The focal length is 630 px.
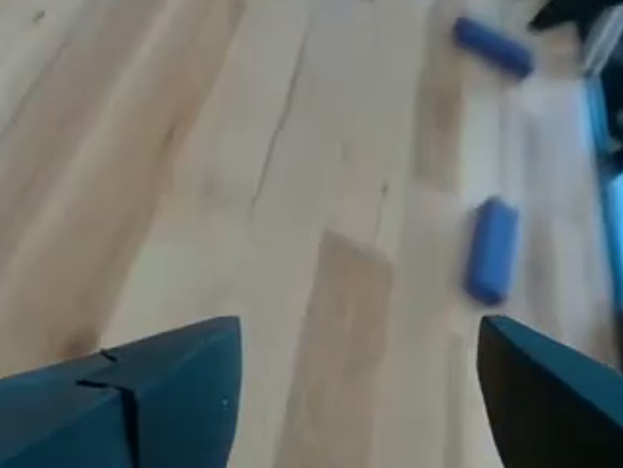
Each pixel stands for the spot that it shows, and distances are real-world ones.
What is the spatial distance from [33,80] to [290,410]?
199 millimetres

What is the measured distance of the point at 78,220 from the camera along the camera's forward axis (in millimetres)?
279

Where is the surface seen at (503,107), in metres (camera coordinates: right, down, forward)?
(0.155, -0.102, 0.510)

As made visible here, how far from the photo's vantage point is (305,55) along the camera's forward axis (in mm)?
415

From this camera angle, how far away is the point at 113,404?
0.06 m

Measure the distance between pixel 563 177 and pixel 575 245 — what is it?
0.07 meters

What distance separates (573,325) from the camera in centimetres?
42.0

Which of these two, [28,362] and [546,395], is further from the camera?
[28,362]

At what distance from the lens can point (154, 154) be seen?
0.32m

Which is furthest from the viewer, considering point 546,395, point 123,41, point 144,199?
point 123,41

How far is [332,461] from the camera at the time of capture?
0.933ft

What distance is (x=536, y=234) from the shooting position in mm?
448

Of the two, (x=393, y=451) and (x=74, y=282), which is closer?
(x=74, y=282)

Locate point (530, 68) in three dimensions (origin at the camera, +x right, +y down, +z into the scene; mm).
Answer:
(190, -143, 548)

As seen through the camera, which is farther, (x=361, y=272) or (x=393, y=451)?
(x=361, y=272)

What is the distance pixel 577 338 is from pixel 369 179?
0.574 ft

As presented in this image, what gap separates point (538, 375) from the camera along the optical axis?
0.08m

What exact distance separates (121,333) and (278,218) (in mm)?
109

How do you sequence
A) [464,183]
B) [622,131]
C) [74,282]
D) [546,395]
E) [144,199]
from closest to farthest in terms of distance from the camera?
1. [546,395]
2. [74,282]
3. [144,199]
4. [464,183]
5. [622,131]

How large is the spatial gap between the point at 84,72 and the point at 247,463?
8.16 inches

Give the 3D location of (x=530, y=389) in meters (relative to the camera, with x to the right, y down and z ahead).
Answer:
(0.030, 0.021, 0.085)

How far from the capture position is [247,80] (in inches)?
14.82
